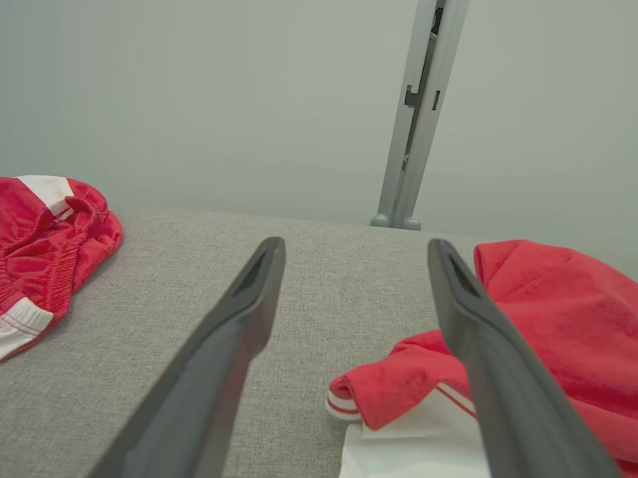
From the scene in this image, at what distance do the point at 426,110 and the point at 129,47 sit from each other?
524 millimetres

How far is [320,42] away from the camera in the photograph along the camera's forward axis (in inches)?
23.25

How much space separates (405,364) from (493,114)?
0.624 metres

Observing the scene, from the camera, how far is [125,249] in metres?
0.335

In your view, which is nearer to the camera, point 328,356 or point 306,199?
point 328,356

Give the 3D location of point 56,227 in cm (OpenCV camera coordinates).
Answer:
(-25.6, -1.2, 35.6)

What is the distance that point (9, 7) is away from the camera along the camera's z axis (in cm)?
55.8

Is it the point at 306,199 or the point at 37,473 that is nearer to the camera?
the point at 37,473

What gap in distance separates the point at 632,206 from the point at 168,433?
102.0cm

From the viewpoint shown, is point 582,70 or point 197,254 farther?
point 582,70

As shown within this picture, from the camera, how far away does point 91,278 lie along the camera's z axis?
0.296 metres

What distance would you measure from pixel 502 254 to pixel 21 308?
0.342 meters

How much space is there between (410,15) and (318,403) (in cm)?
60.9

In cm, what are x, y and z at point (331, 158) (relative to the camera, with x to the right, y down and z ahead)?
(2.6, -15.9, 69.4)

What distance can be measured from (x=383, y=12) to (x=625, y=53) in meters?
0.457

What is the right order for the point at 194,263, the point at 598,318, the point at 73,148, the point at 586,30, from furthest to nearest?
the point at 73,148 > the point at 586,30 > the point at 194,263 > the point at 598,318

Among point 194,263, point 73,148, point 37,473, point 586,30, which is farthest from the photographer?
point 73,148

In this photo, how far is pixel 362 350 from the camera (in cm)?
25.0

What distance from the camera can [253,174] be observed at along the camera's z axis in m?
0.710

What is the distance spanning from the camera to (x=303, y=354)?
243 millimetres

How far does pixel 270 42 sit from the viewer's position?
0.591 meters

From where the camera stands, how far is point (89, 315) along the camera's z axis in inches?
10.25

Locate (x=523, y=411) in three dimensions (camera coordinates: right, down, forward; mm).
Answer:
(34, 29, 57)
